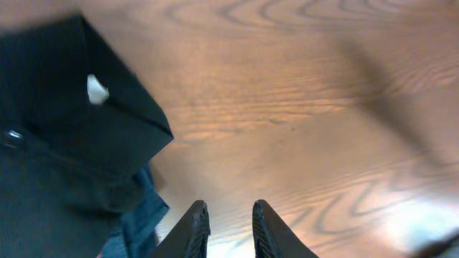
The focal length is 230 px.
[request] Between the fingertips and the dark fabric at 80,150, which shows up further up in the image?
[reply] The dark fabric at 80,150
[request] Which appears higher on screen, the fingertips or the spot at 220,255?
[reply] The fingertips
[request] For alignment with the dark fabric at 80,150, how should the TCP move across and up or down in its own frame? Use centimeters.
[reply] Left: 14.3 centimetres; down: 4.3 centimetres
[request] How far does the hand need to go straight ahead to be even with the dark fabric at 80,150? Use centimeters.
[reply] About 11.8 centimetres
